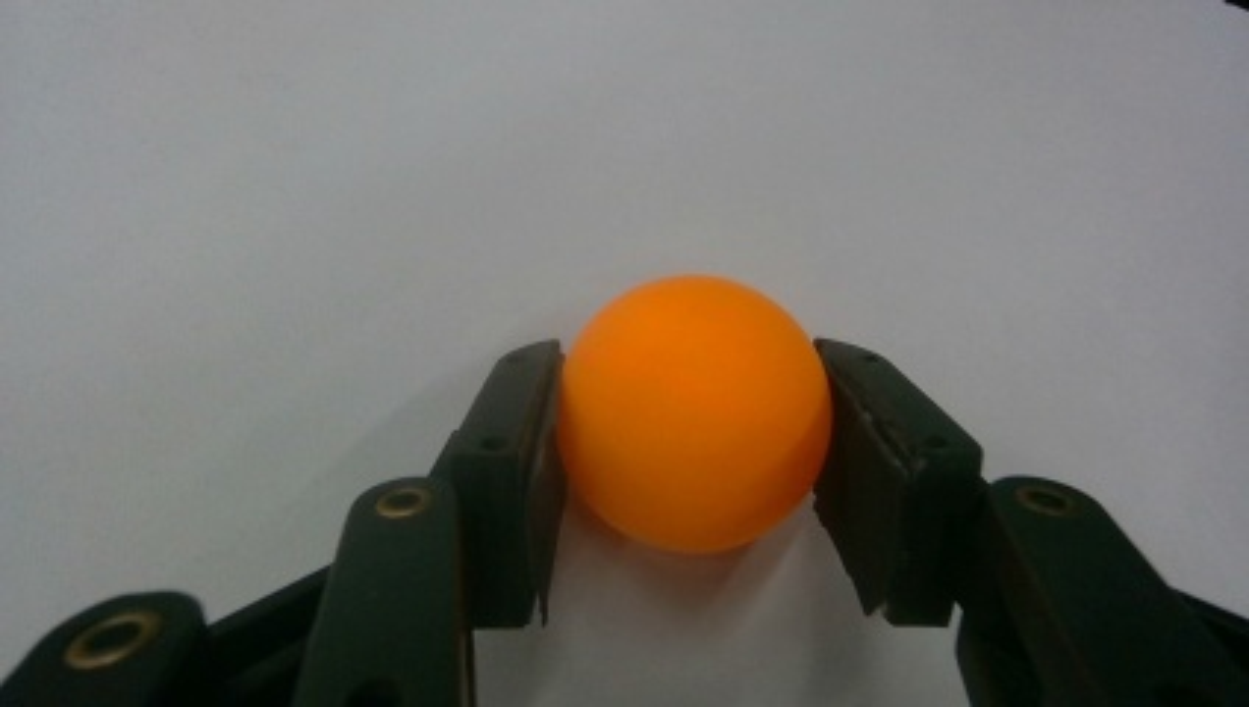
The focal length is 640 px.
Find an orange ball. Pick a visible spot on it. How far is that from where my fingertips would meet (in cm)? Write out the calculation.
Where the fingertips would meet: at (679, 396), depth ~ 11.4 cm
Orange ball: at (696, 402), depth ~ 6.7 cm
Ahead = object depth - fingertip depth = 6.7 - 11.4 = -4.7 cm
Right of the fingertips ~ -0.2 cm
Down from the fingertips ~ -0.2 cm
Total distance = sqrt(ahead**2 + right**2 + down**2) = sqrt((-4.7)**2 + (-0.2)**2 + (-0.2)**2) = 4.7 cm
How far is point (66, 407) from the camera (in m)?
0.106
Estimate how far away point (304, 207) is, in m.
0.134
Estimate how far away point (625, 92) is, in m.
0.167
